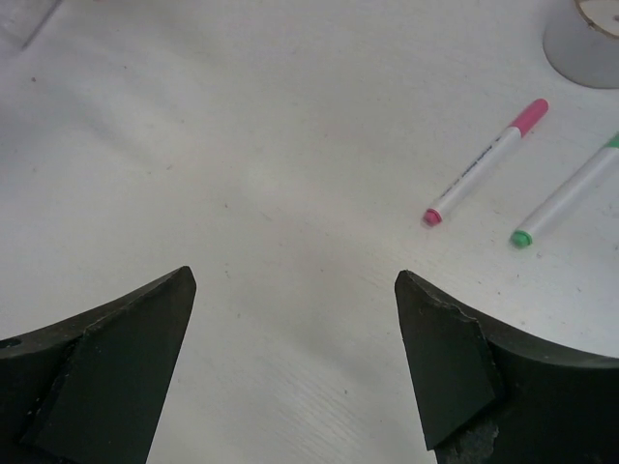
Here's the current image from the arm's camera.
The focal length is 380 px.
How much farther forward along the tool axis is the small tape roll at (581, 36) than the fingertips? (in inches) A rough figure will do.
7
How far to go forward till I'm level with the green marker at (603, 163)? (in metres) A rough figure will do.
0.12
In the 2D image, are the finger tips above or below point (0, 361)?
above
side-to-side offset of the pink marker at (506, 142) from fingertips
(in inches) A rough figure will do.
6 to the right
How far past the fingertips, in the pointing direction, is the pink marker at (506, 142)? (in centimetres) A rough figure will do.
14
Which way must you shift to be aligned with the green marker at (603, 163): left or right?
right
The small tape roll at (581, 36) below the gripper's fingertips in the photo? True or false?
false
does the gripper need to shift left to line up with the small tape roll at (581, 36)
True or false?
false
